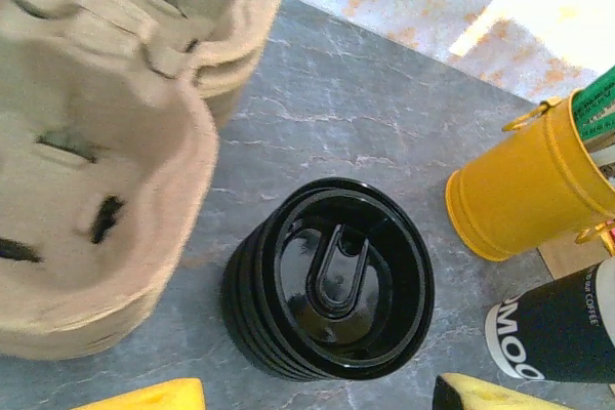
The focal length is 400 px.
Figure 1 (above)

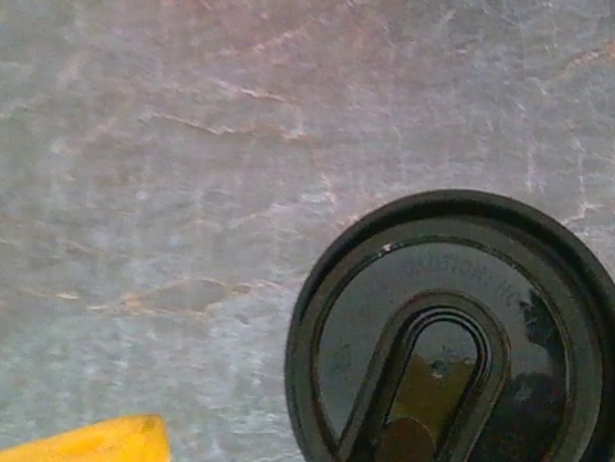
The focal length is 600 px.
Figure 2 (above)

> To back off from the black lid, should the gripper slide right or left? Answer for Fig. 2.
Left.
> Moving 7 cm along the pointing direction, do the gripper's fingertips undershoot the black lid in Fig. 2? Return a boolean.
False
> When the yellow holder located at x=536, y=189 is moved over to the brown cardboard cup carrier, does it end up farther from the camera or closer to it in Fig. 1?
Closer.
